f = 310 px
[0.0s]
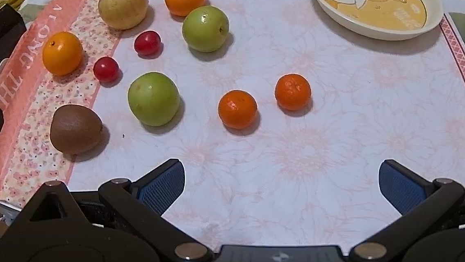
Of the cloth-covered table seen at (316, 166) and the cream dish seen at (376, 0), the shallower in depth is the cloth-covered table.
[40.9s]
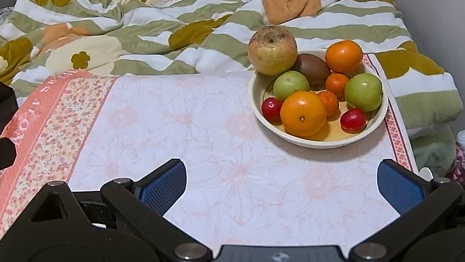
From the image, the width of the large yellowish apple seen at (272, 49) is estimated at 7.1 centimeters.
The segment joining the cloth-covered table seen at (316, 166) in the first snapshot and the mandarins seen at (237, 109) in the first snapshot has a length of 9.0 centimeters.
